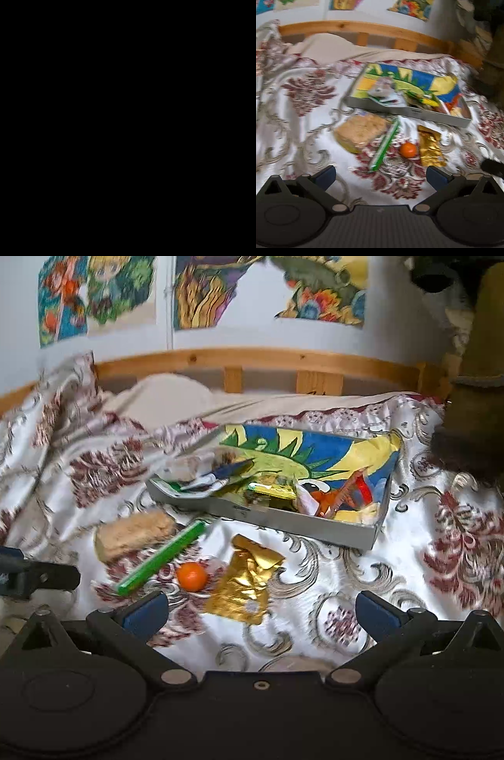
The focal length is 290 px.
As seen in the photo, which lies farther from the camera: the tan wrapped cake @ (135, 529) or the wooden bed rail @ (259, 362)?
The wooden bed rail

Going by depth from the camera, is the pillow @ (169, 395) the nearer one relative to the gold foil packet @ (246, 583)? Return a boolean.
False

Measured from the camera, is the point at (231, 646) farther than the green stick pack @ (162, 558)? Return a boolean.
False

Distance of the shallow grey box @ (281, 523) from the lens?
Approximately 34.5 centimetres

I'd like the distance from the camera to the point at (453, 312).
Approximately 35.1 centimetres

